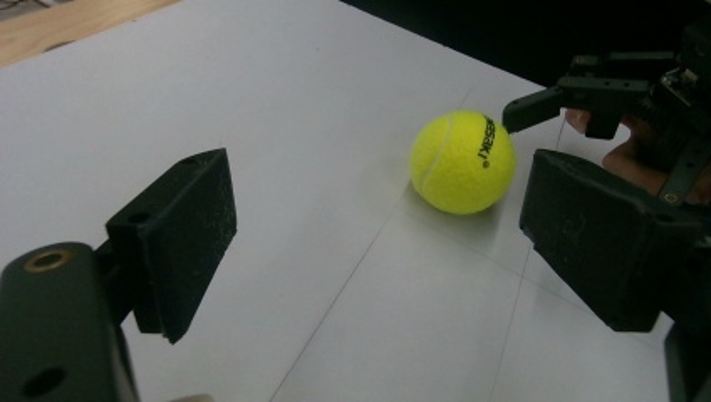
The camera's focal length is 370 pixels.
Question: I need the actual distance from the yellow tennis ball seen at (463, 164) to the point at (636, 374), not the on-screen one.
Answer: The direct distance between the yellow tennis ball seen at (463, 164) and the point at (636, 374) works out to 15.2 centimeters.

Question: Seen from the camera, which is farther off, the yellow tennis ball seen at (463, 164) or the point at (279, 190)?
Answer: Of the yellow tennis ball seen at (463, 164) and the point at (279, 190), the one sitting further away is the point at (279, 190).

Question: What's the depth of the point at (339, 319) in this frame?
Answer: The camera sees the point at (339, 319) at a depth of 19.3 centimeters.

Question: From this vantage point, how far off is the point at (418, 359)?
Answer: The estimated depth of the point at (418, 359) from the camera is 18.7 centimeters.

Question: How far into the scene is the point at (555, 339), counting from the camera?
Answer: The distance from the camera to the point at (555, 339) is 20.8 centimeters.

